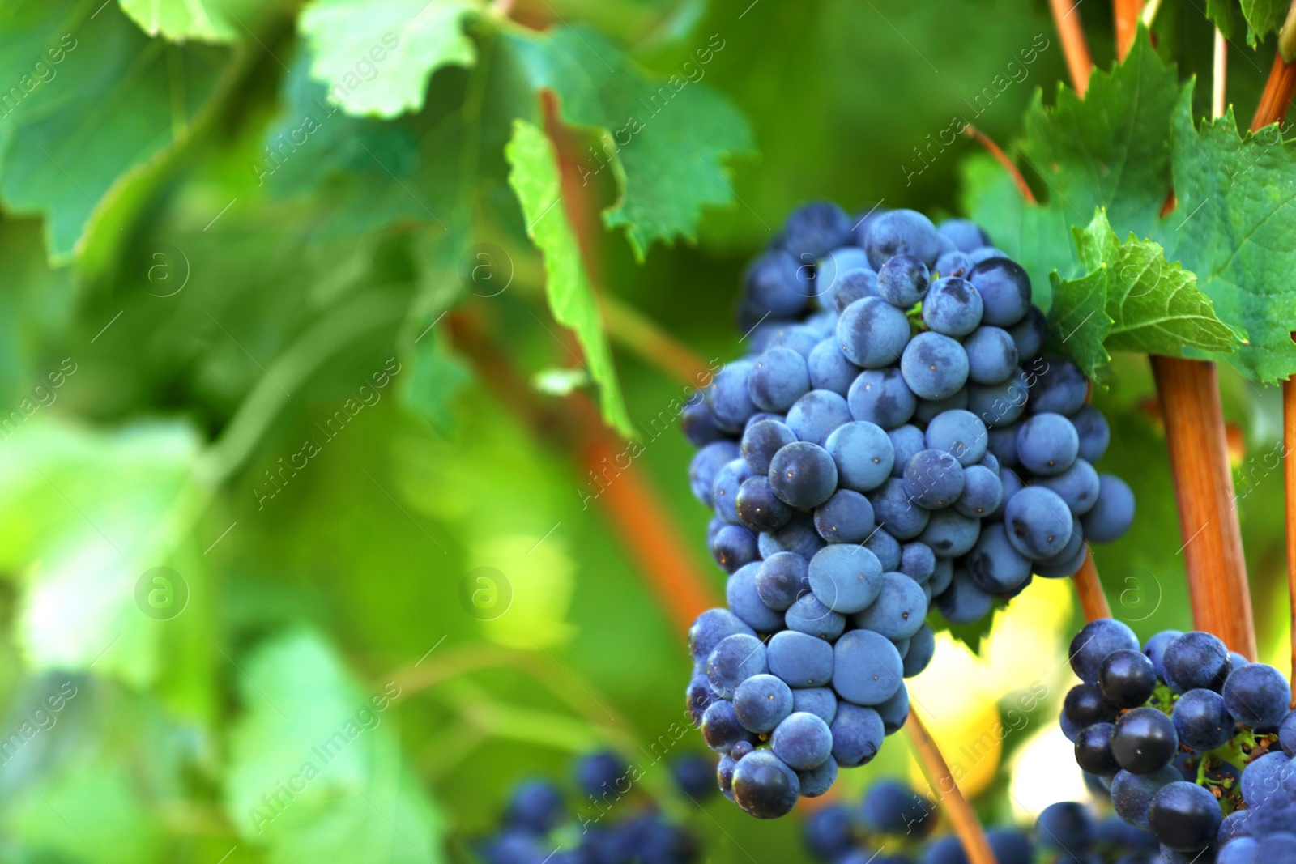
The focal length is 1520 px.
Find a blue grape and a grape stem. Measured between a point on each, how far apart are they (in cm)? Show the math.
Blue grape: pixel (846, 576), depth ≈ 27.8 cm
Grape stem: pixel (1205, 500), depth ≈ 30.0 cm
Offset across the image ≈ 7.5 cm
Depth offset = 30.0 - 27.8 = 2.2 cm
Distance = √(offset across the image² + depth offset²) = √(7.5² + 2.2²) = 7.8 cm
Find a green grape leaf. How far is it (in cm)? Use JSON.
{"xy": [1134, 194], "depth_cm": 31.7}
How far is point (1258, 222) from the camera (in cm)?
29.6
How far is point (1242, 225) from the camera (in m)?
0.30
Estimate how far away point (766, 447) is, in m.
0.29
